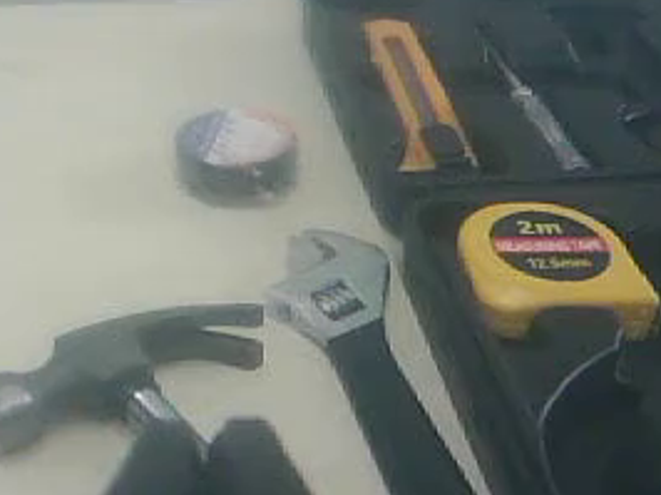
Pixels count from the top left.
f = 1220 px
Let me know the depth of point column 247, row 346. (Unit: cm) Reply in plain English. Point column 247, row 346 sits 40.9 centimeters from the camera.
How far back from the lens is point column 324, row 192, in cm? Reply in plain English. Point column 324, row 192 lies at roughly 51.4 centimeters from the camera.
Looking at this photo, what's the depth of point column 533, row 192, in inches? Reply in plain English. From the viewpoint of this photo, point column 533, row 192 is 17.7 inches away.
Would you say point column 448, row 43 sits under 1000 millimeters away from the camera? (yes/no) Yes
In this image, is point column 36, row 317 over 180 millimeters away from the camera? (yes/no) Yes
